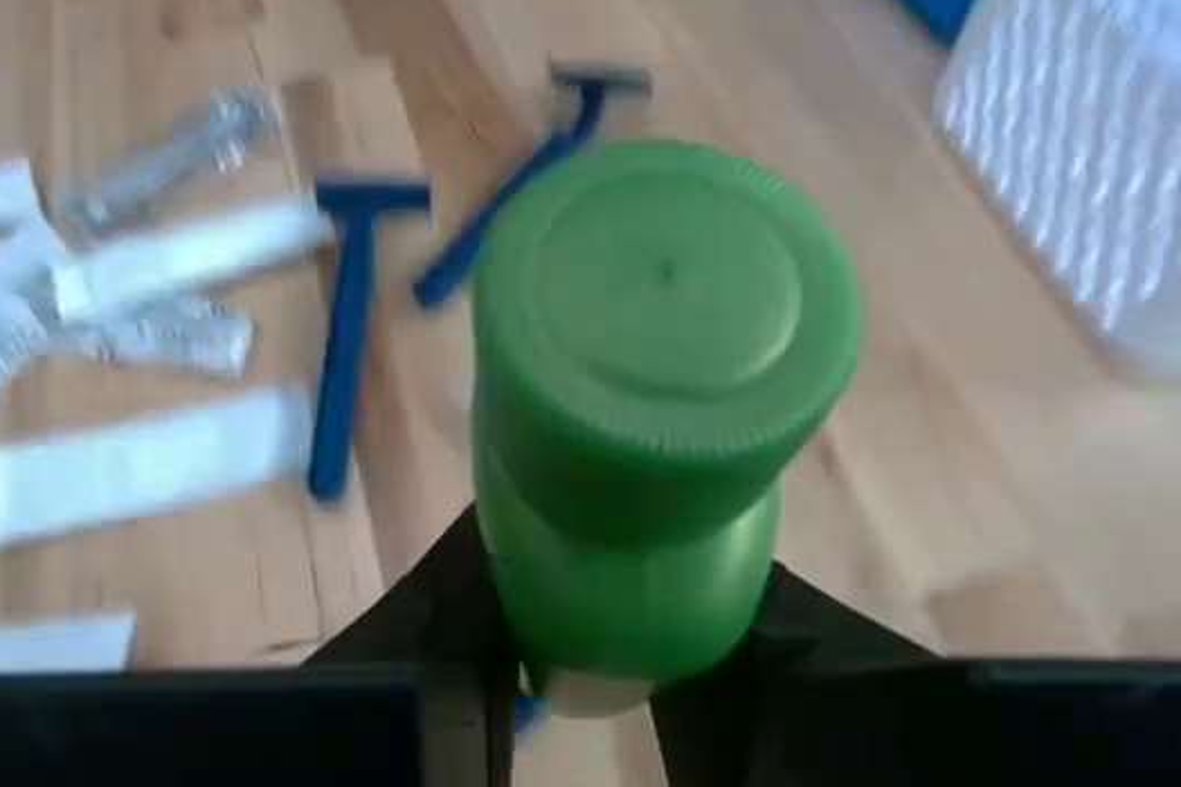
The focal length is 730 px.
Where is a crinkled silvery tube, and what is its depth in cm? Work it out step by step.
Position in the image: (214, 133)
Endpoints: (86, 232), (266, 100)
Size in the image = √((266 − 86)² + (232 − 100)²) = 223 px
Actual size ≈ 8.0 cm
Distance from the camera = focal length × actual size / size in the image = 730 × 8.0 / 223 = 26.2 cm
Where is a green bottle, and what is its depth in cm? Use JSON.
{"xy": [669, 300], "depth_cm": 5.0}
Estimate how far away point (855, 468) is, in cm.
20.6
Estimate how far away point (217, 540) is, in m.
0.20
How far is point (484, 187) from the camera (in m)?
0.26
